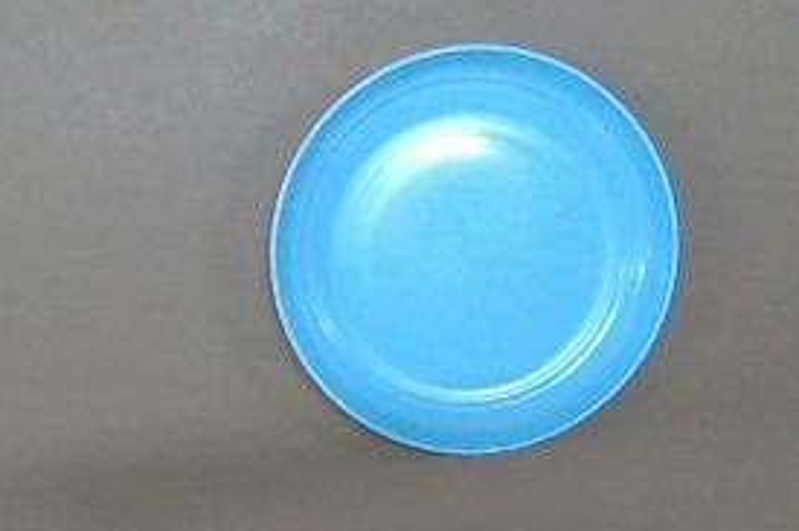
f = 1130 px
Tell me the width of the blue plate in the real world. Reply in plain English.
Around 7.8 inches, I'd say.
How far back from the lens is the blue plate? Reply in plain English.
Depth: 22.0 inches.
